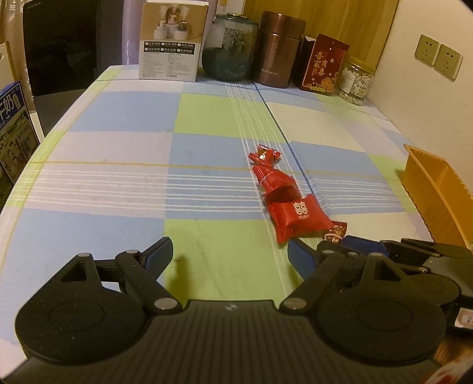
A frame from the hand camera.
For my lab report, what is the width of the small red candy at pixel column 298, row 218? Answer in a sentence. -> The real-world width of the small red candy at pixel column 298, row 218 is close to 1.5 in.
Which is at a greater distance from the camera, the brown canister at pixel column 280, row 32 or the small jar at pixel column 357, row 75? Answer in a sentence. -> From the camera's viewpoint, the farther of the brown canister at pixel column 280, row 32 and the small jar at pixel column 357, row 75 is the small jar.
